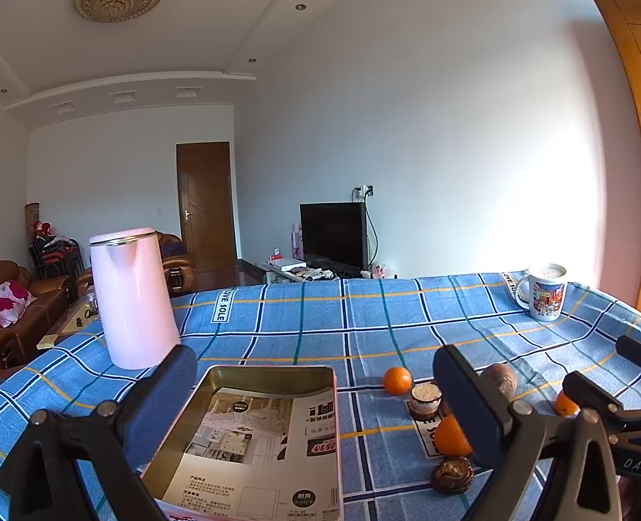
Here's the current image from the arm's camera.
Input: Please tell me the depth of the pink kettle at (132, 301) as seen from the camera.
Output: 35.3 cm
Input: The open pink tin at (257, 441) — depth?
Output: 24.0 cm
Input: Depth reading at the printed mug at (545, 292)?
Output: 41.6 cm
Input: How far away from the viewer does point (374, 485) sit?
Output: 18.0 cm
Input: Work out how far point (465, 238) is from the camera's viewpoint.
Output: 134.5 cm
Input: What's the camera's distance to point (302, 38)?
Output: 221.3 cm
